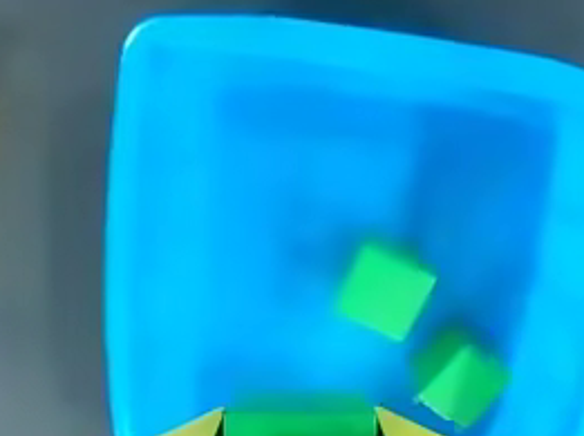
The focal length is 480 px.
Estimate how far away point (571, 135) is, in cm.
16.9
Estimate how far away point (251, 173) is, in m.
0.197
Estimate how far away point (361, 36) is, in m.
0.118
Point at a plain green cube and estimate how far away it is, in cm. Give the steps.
Location: (383, 294)
Opposite edges: (350, 271), (424, 308)
Size in pixels = sqrt((424 - 350)**2 + (308 - 271)**2) = 83 px
Real size ~ 3.1 cm
Distance from the camera = focal length * real size / size in pixels = 480 * 3.1 / 83 = 17.9 cm
